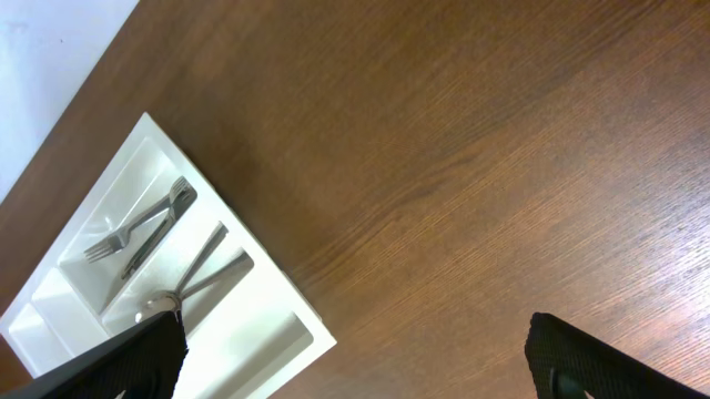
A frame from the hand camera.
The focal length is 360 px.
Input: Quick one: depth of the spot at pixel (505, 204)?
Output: 35.4 cm.
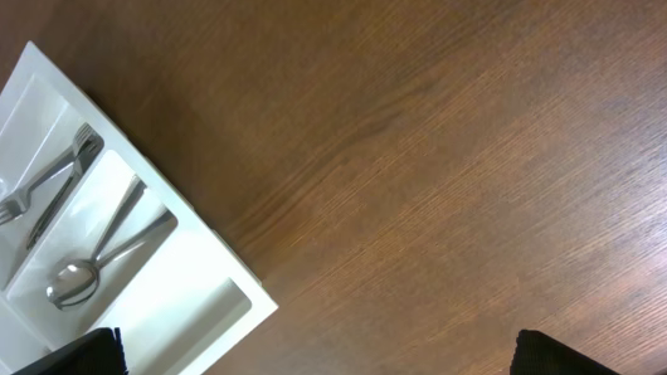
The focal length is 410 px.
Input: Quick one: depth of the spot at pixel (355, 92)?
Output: 36.0 cm.
